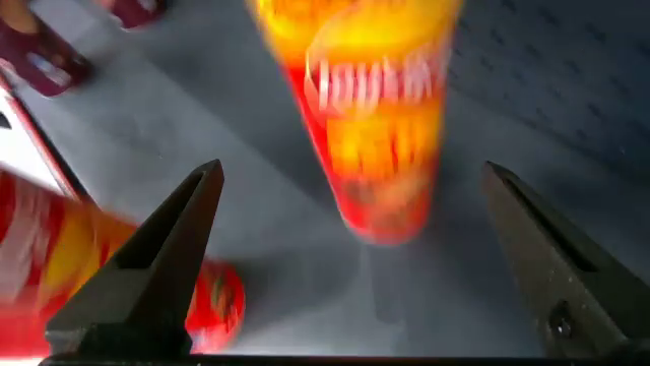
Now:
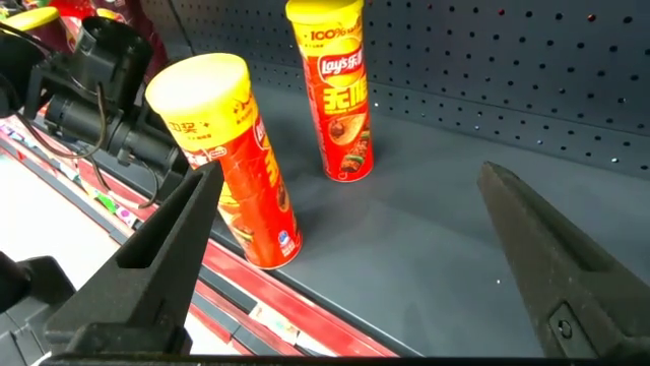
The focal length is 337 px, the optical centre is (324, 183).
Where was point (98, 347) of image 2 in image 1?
on the gripper
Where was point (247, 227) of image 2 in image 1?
out of view
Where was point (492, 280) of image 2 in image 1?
out of view
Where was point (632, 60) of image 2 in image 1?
out of view
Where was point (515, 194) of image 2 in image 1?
on the gripper
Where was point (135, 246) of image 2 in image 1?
on the gripper
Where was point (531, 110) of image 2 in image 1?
out of view
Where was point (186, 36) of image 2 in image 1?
out of view
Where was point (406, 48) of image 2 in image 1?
out of view
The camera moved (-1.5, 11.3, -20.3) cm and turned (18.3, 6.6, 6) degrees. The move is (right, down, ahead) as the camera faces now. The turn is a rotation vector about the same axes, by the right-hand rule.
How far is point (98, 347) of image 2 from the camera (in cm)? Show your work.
Match in image 1: it moves with the camera, so can't triangulate
Depth ≈ 6.1 cm
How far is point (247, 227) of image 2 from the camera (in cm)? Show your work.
Match in image 1: out of view, so can't triangulate
Depth ≈ 29.7 cm
